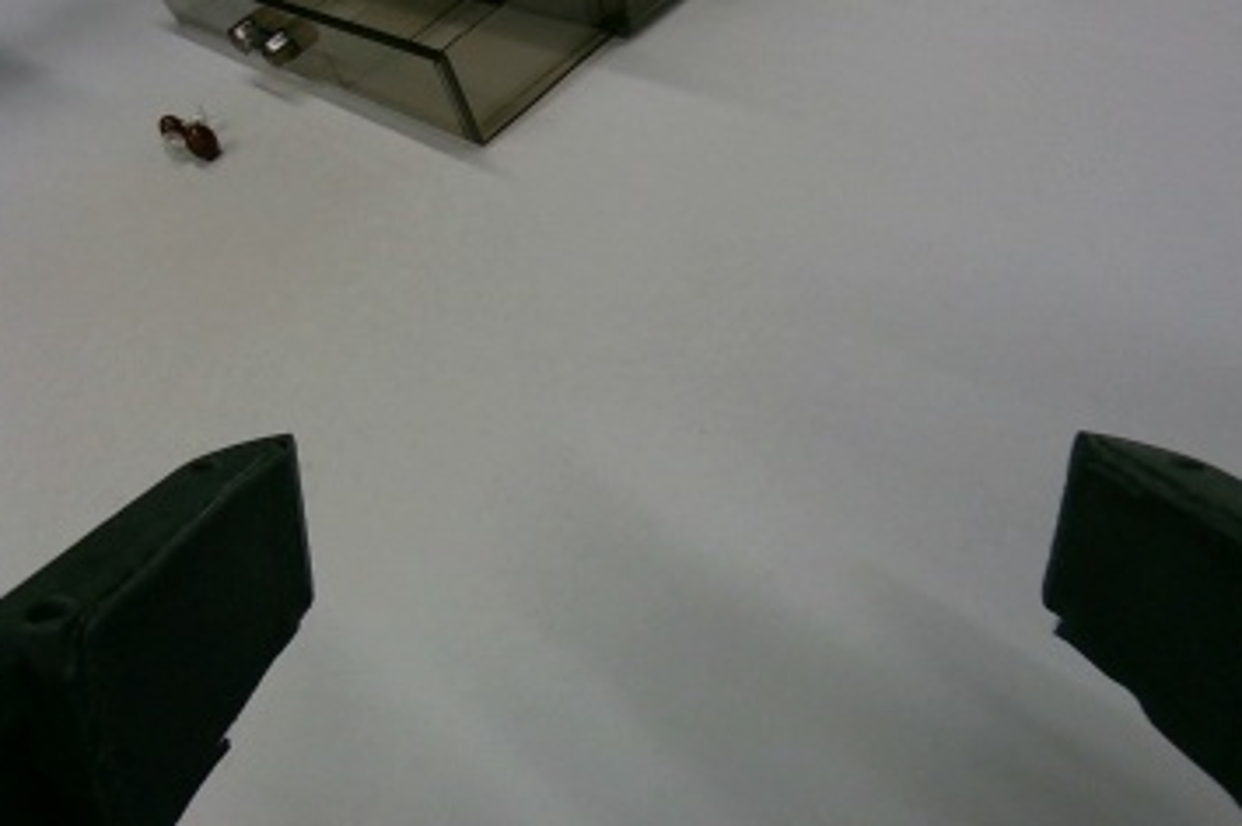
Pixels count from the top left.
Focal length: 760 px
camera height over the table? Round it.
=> About 5 inches
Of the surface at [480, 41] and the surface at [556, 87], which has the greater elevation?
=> The surface at [480, 41]
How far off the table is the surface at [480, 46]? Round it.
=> About 1 inch
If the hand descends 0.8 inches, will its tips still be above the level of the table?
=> Yep
